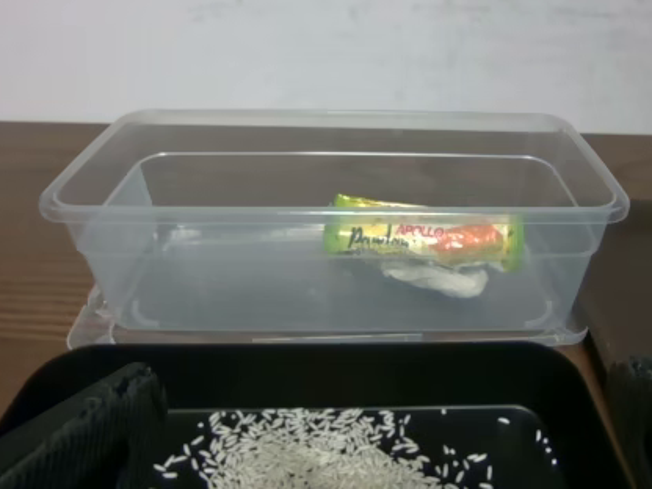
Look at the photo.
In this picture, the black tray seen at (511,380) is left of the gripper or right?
Right.
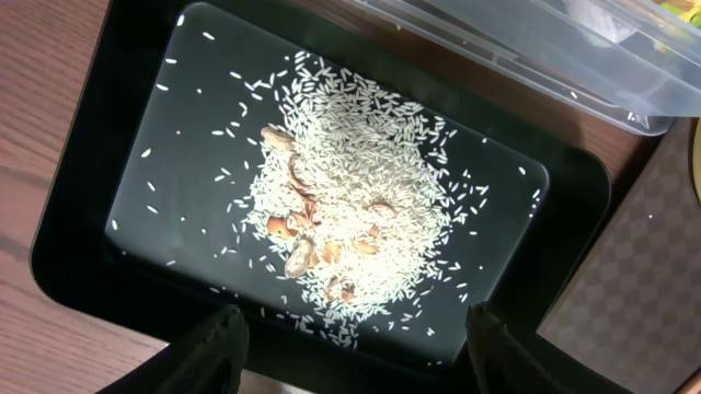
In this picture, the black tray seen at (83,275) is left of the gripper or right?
Left.
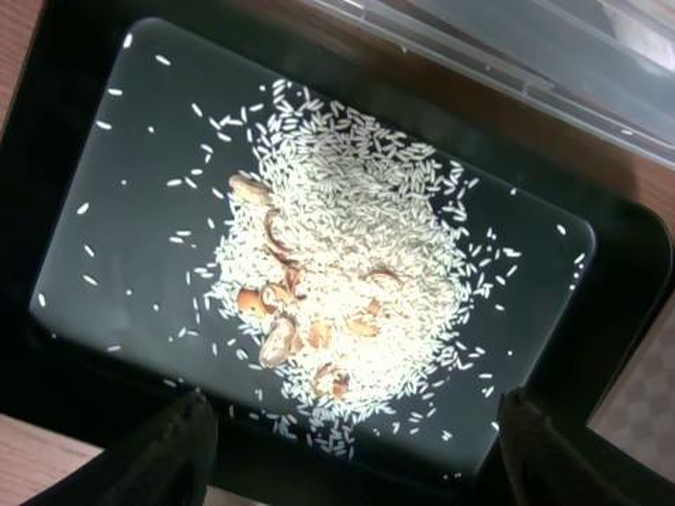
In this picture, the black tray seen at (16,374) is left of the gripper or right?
Left.
